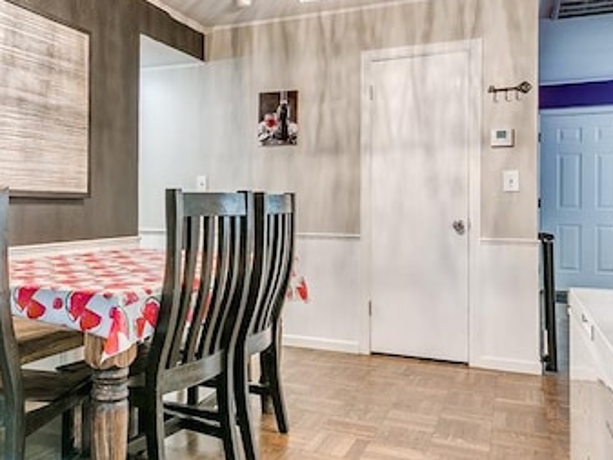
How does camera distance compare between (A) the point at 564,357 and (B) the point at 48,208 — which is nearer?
(B) the point at 48,208

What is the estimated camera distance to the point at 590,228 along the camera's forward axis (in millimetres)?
6248

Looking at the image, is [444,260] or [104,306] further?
[444,260]

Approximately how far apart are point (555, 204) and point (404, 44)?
3242mm

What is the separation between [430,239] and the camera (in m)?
3.82

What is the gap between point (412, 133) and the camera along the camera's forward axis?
3831 millimetres

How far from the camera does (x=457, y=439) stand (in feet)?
8.61

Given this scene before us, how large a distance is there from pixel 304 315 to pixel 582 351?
302 cm

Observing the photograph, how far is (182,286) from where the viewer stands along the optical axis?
5.68ft

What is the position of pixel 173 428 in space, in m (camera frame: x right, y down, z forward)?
(-0.44, 0.65, 2.03)

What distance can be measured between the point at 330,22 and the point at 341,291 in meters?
1.76

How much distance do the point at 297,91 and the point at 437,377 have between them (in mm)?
1974

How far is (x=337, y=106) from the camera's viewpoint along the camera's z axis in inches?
157

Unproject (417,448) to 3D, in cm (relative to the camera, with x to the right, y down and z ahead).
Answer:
(42, 84, 251)

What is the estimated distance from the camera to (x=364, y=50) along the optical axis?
390cm

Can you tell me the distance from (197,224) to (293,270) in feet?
3.06

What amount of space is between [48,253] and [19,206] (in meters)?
0.27

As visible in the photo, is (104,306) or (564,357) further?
(564,357)

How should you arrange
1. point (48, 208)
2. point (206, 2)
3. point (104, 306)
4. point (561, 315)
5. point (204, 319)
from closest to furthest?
point (104, 306) → point (204, 319) → point (48, 208) → point (206, 2) → point (561, 315)

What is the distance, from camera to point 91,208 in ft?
10.4

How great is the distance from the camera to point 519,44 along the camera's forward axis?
3579mm

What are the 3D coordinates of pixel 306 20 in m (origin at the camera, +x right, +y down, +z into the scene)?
(-0.01, -1.40, 4.01)

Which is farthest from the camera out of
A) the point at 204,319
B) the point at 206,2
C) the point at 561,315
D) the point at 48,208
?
the point at 561,315
